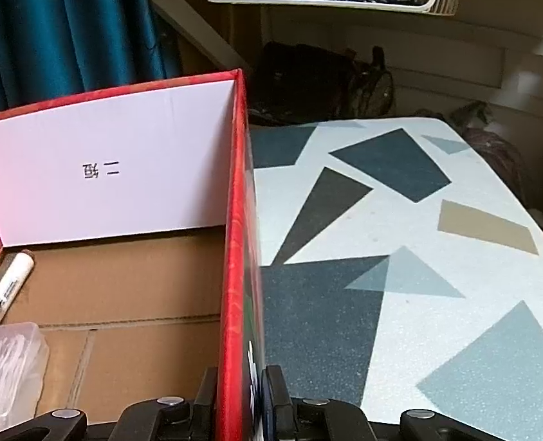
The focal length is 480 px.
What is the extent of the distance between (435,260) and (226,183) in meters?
0.168

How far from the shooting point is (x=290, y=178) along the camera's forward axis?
18.53 inches

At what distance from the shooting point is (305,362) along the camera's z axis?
0.278 metres

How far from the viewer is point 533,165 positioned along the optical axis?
1.056 m

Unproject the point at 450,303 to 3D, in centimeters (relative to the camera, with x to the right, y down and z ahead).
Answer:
(12.2, 5.5, 30.9)

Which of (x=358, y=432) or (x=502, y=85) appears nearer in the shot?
(x=358, y=432)

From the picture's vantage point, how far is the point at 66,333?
299 millimetres

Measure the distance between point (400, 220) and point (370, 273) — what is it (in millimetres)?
75

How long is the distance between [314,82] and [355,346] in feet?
2.550

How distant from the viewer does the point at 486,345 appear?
274 mm

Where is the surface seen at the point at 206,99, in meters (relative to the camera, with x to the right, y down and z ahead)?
(-0.046, -0.087, 0.336)

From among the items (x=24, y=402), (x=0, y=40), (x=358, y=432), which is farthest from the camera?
(x=0, y=40)

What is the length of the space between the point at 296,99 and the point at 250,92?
103mm

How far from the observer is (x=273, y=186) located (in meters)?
0.460

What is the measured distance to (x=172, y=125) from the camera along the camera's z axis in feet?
1.123

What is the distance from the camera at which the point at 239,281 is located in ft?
0.446

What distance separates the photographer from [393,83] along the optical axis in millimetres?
1065

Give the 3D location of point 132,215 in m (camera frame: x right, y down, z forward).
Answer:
(-0.109, -0.005, 0.367)

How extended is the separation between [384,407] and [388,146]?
334 mm

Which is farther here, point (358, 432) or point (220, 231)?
point (220, 231)

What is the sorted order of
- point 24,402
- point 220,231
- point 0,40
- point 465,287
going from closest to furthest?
point 24,402 < point 465,287 < point 220,231 < point 0,40

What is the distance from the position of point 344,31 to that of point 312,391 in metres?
1.044
